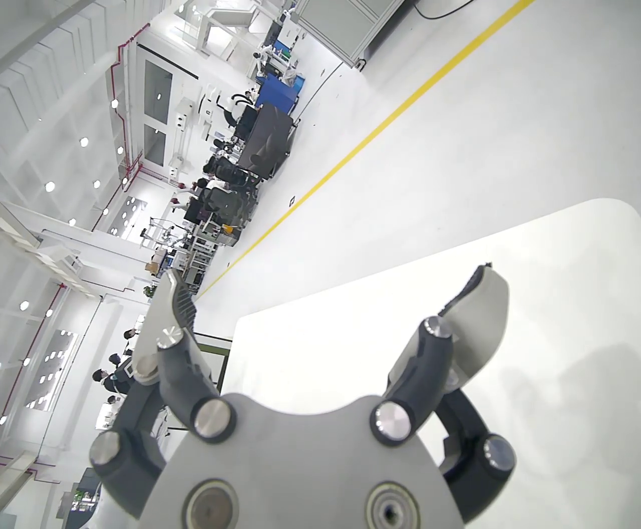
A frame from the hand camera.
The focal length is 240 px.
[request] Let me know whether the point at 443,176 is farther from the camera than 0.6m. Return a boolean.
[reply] true
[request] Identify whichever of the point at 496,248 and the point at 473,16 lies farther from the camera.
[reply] the point at 473,16
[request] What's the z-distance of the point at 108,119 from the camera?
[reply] roughly 4.17m
